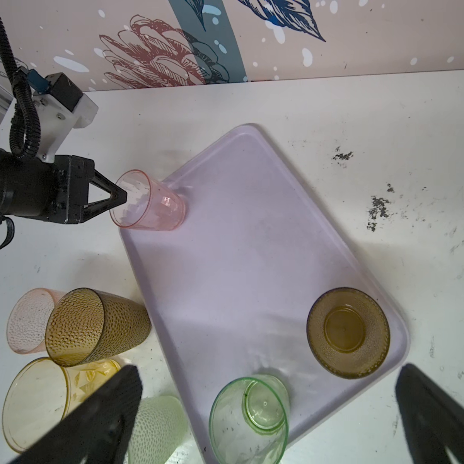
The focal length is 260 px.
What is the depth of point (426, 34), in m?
0.37
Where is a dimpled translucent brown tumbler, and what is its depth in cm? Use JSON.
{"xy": [86, 340], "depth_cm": 32.7}
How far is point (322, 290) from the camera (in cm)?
33.0
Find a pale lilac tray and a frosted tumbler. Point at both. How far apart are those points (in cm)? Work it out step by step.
Pale lilac tray: pixel (232, 276), depth ≈ 36.2 cm
Frosted tumbler: pixel (152, 210), depth ≈ 34.5 cm
Offset across the image ≈ 13.4 cm
Depth offset = 36.2 − 34.5 = 1.7 cm
Distance = √(offset across the image² + depth offset²) = √(13.4² + 1.7²) = 13.5 cm
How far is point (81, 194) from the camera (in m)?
0.28
